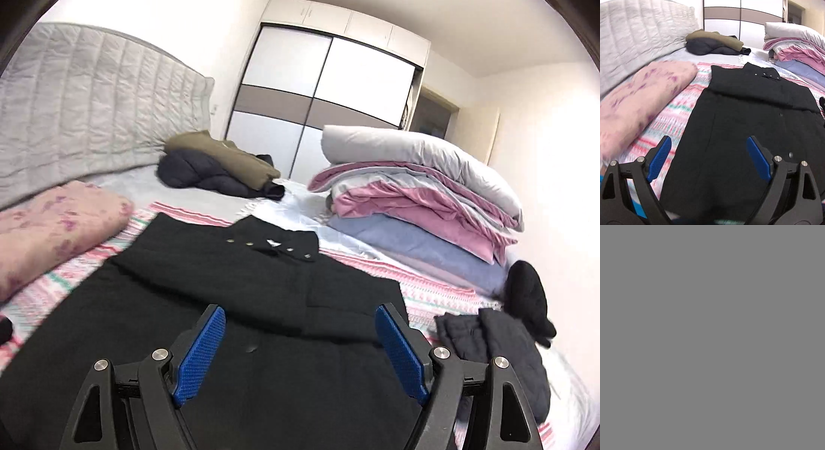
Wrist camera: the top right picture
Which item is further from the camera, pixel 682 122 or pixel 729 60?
pixel 729 60

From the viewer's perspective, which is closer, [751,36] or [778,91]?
[778,91]

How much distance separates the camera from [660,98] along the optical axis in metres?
0.311

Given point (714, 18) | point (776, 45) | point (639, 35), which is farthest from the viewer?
point (714, 18)

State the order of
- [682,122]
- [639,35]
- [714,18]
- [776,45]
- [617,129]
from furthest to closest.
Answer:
[714,18] → [776,45] → [639,35] → [682,122] → [617,129]

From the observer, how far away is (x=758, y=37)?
159.4 centimetres

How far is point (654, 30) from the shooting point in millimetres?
567

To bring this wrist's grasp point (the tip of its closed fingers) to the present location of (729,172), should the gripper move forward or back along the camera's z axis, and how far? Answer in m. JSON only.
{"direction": "forward", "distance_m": 0.069}

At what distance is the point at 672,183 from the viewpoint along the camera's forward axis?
0.175m

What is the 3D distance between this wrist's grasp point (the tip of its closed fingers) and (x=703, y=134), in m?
0.144

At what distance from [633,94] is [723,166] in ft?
1.078

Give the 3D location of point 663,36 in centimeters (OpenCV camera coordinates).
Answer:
(-42.3, -66.4, 67.7)

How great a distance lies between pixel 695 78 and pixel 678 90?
155mm

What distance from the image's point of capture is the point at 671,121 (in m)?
0.309

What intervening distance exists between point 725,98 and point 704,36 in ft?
2.803

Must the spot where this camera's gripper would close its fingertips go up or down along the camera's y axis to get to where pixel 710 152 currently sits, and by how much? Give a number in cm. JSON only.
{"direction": "down", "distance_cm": 6.1}

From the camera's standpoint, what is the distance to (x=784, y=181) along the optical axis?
0.046 m

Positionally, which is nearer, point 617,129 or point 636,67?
point 617,129

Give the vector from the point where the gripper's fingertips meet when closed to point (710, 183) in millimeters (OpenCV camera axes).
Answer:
(4, 114, 52)

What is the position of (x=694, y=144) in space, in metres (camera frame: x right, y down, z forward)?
(-0.045, 0.078, 0.250)

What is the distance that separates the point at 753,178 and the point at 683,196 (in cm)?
15.3

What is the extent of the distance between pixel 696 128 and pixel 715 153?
8.8 cm

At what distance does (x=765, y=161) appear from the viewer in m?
0.070

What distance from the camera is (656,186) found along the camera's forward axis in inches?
6.96

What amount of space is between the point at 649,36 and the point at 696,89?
0.639m

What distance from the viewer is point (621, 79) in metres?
0.428

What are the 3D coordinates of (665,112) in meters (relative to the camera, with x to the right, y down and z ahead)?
(-0.156, 0.002, 0.330)
